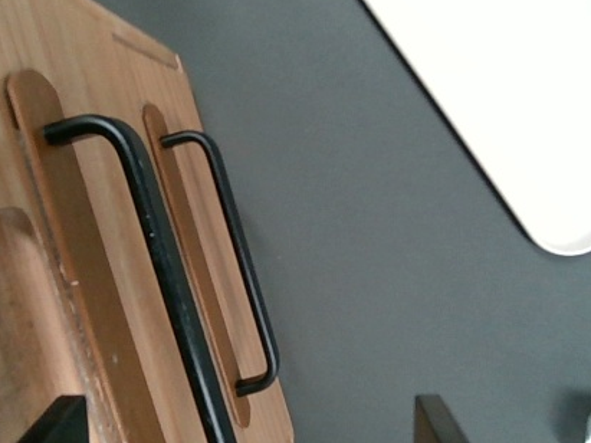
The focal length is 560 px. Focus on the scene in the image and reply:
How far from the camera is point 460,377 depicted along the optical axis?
46.6 cm

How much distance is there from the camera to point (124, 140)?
0.202 meters

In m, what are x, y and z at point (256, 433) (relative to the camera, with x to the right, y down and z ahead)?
(-0.025, 0.138, 0.360)

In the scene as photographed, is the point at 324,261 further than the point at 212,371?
Yes

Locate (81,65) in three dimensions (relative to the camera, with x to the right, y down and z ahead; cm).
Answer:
(-9.9, -7.2, 25.2)

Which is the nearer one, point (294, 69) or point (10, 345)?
point (10, 345)

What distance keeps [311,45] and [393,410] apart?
0.313 metres

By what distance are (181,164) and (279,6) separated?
0.178 meters

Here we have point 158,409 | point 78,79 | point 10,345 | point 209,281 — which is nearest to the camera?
point 10,345

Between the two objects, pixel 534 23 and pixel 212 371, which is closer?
pixel 212 371

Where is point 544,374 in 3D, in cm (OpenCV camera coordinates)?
(20.3, 12.5, 45.8)

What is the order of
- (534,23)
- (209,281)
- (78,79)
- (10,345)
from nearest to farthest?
1. (10,345)
2. (78,79)
3. (209,281)
4. (534,23)

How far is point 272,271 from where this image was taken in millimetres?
472

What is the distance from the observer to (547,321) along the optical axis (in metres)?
0.452

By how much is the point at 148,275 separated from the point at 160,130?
11.6 centimetres

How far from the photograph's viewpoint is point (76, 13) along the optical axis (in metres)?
0.265

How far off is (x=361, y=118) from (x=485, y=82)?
98 millimetres

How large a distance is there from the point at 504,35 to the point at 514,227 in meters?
0.150

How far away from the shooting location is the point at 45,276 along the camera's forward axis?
0.589ft

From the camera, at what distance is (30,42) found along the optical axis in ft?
0.693

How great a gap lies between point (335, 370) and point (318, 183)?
161mm

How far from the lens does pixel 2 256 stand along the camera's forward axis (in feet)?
0.549

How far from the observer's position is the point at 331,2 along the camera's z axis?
0.436 m
